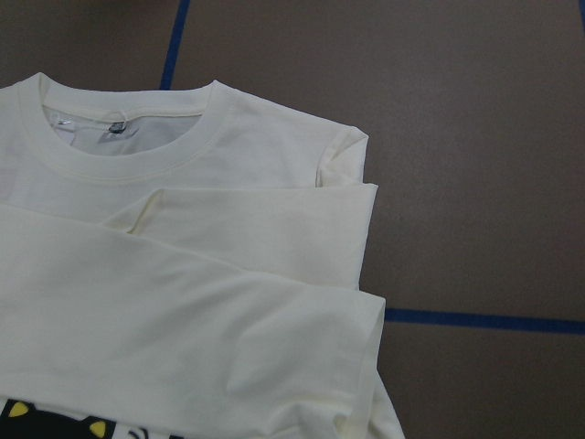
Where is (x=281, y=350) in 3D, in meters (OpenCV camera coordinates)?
(-0.009, 0.093, 0.295)

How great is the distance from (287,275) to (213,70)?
21.0cm

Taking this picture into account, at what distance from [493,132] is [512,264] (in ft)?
0.391

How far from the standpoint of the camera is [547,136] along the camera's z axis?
1.200 ft

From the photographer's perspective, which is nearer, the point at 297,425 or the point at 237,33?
the point at 297,425

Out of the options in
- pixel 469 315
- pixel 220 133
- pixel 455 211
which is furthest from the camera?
pixel 220 133

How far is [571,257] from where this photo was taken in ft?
1.071

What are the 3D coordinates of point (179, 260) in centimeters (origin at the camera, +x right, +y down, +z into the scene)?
(-8.8, 3.2, 32.5)

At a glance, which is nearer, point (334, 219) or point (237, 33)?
point (334, 219)

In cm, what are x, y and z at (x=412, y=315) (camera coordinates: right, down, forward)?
(8.8, 7.2, 31.3)

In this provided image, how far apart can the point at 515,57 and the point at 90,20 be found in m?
0.417

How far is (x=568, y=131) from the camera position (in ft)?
1.207

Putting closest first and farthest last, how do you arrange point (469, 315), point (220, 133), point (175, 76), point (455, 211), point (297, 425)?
point (297, 425), point (469, 315), point (455, 211), point (220, 133), point (175, 76)

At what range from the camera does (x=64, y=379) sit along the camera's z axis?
29.7 cm

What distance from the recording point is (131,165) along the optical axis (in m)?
0.359

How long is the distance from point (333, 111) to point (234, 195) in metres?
0.119

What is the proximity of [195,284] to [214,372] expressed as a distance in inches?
2.55

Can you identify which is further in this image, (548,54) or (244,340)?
(548,54)

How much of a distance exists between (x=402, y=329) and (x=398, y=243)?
6.6 centimetres

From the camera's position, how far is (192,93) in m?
0.382

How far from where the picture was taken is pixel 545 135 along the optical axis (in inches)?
14.42

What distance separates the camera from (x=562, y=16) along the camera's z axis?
1.364ft

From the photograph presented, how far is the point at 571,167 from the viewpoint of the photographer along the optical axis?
355 mm
